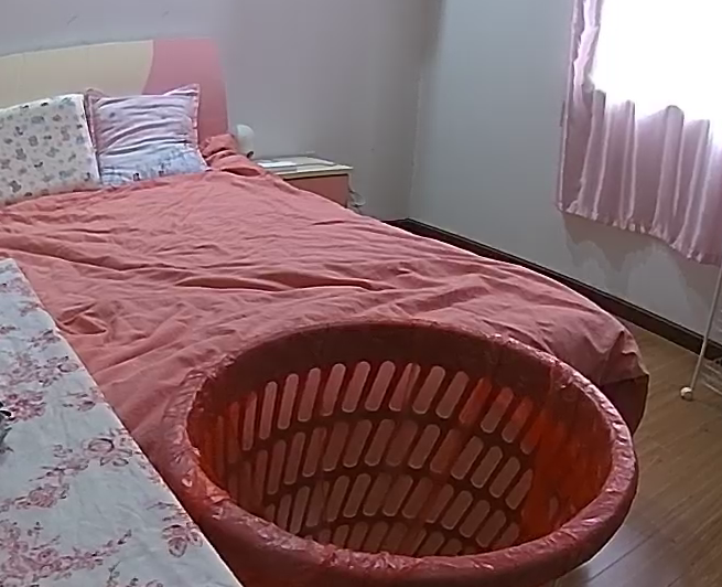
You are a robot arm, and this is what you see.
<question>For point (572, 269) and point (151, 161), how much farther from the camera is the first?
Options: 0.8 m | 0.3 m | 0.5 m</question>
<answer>0.5 m</answer>
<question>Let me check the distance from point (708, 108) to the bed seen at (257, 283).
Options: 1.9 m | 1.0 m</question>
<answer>1.9 m</answer>
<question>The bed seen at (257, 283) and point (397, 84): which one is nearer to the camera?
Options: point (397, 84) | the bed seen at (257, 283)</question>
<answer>the bed seen at (257, 283)</answer>
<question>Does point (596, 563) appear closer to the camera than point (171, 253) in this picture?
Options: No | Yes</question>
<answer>Yes</answer>
